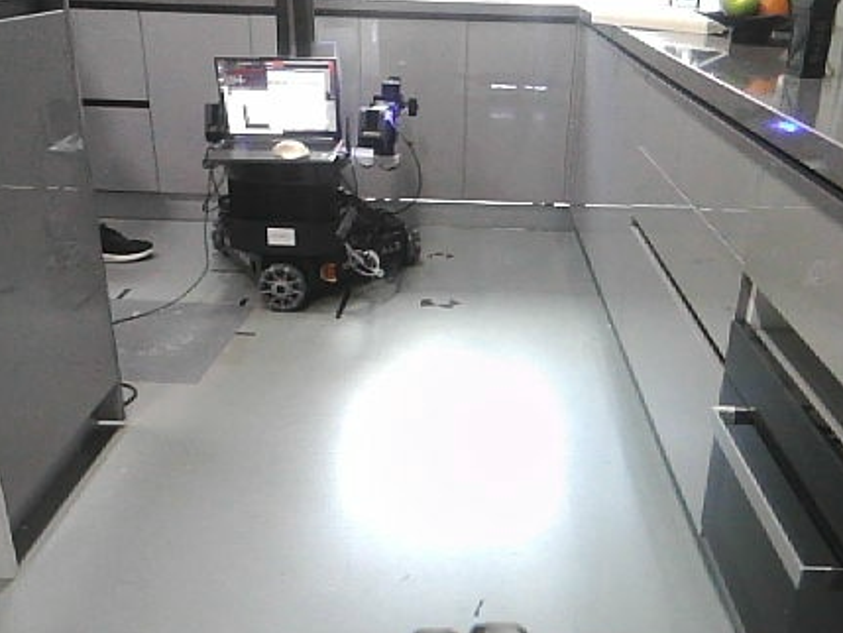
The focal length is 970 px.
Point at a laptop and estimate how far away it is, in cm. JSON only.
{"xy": [278, 97], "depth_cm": 288.6}
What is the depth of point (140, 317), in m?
2.903
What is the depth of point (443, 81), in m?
3.650
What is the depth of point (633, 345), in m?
2.454
